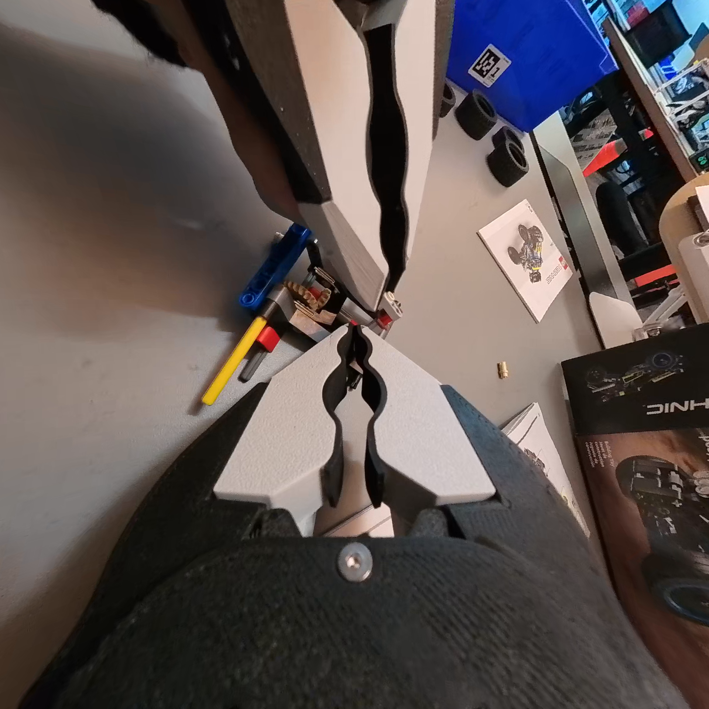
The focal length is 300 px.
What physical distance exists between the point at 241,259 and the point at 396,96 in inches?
3.70

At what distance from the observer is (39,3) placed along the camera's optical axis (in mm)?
133

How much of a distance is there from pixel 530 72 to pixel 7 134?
18.83 inches

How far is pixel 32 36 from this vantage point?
12.7 centimetres

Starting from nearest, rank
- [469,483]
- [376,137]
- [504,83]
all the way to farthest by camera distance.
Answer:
[469,483], [376,137], [504,83]

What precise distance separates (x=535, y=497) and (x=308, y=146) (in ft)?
0.33

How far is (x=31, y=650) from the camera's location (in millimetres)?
81

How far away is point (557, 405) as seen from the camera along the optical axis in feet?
0.85

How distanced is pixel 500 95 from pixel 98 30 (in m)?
0.42

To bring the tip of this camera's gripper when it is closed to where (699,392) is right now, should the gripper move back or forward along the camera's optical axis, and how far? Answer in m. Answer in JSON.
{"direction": "forward", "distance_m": 0.045}

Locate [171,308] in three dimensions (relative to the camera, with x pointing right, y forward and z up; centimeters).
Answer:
(-7.7, 12.5, 1.9)

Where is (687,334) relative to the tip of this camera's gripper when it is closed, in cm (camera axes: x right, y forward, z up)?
(23.3, 5.6, 0.0)

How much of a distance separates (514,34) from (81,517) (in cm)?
50.5

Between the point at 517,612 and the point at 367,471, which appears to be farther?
the point at 367,471

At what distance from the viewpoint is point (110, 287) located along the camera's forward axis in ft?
0.38

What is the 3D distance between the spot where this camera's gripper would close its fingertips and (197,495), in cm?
10.5

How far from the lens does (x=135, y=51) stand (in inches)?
5.93

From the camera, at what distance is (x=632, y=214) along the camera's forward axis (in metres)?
1.88

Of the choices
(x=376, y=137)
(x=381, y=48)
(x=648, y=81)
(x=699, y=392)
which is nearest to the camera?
(x=381, y=48)

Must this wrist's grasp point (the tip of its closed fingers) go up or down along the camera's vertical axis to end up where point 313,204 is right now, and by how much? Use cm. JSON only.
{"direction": "up", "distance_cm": 3.2}

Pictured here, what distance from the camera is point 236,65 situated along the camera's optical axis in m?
0.07

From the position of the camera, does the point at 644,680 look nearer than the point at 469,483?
Yes

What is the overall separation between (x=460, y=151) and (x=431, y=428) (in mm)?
336

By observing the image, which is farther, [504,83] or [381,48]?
[504,83]

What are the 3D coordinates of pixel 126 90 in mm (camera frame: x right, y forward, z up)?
(-109, 142, 126)

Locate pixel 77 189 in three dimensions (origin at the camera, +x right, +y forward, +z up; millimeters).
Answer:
(-111, 120, 66)

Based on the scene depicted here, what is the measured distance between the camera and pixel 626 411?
228 mm
